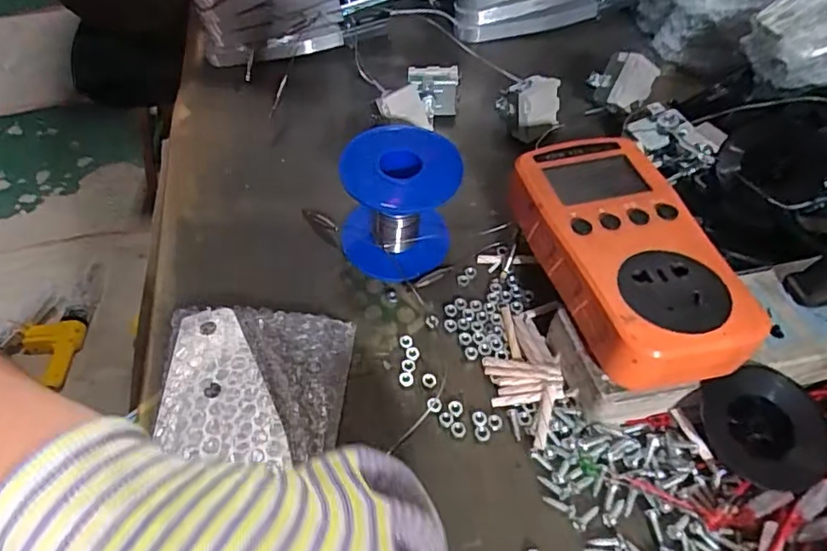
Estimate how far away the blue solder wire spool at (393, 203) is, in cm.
31.6
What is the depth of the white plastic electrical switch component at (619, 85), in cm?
38.8
